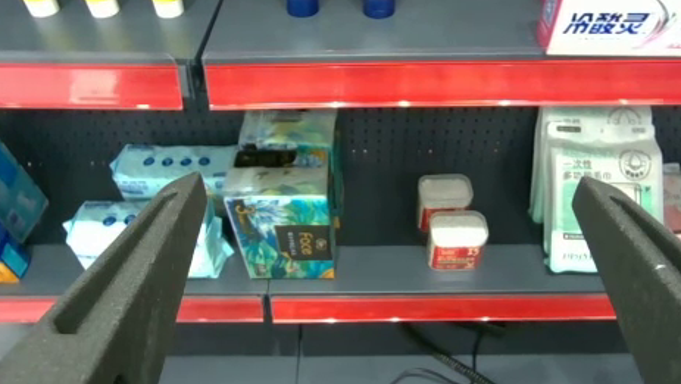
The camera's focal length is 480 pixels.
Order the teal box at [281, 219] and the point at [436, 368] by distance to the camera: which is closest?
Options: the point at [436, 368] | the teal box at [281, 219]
the teal box at [281, 219]
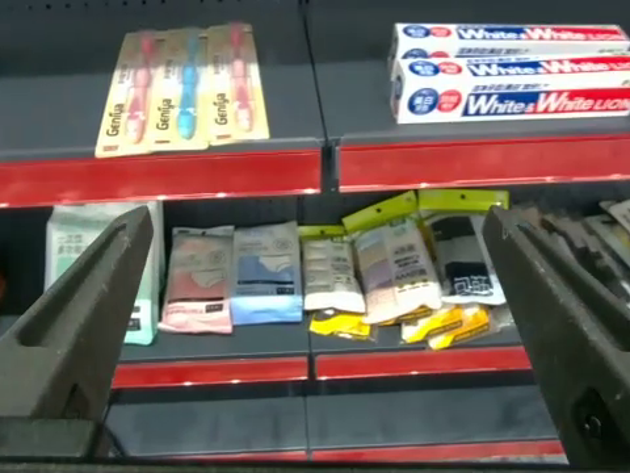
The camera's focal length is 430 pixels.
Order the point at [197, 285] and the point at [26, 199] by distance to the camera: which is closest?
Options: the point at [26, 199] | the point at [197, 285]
the point at [26, 199]
